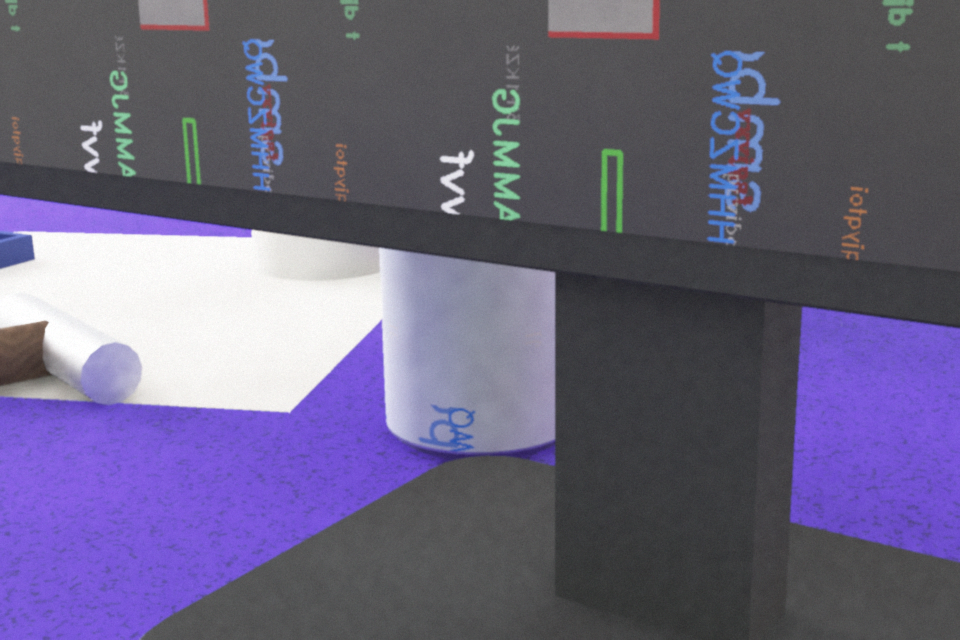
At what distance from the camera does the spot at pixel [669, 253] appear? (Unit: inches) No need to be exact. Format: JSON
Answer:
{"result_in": 11}
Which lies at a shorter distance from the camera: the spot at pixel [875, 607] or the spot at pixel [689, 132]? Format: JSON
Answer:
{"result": "spot at pixel [689, 132]"}
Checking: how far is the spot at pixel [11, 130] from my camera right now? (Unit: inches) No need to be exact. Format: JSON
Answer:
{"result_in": 16}
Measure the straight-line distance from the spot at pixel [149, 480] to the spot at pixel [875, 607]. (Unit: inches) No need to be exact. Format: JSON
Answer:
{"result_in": 10}
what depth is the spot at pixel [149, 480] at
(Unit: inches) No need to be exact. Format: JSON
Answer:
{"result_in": 17}
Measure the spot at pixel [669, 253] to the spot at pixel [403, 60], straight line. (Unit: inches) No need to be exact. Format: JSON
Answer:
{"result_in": 3}
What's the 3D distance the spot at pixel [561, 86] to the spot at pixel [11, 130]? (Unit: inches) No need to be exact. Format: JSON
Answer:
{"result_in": 8}
